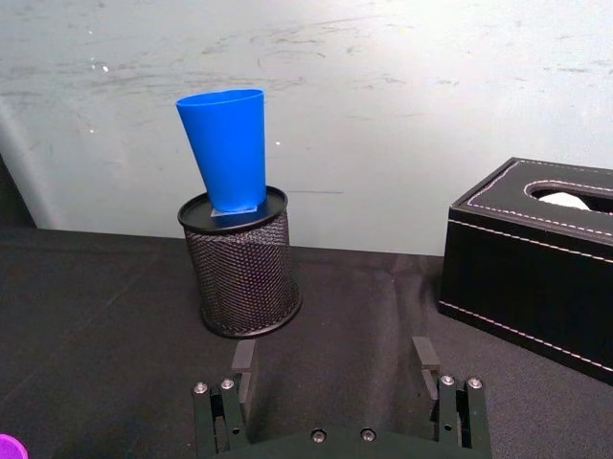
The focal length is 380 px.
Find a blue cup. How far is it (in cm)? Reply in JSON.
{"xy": [222, 121], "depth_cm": 24.8}
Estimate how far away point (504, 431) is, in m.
0.213
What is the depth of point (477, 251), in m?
0.260
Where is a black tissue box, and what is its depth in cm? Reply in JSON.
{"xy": [529, 270], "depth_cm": 24.0}
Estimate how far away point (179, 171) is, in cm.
74.2
